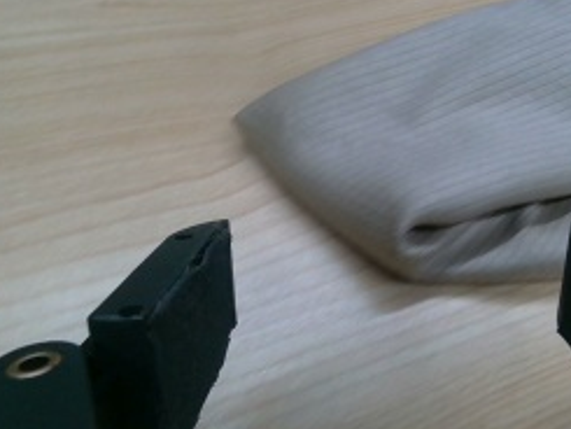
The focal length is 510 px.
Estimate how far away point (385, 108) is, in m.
0.151
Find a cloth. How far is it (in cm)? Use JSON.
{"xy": [490, 157], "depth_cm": 13.8}
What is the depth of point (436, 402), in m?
0.124
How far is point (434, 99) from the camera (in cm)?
15.1
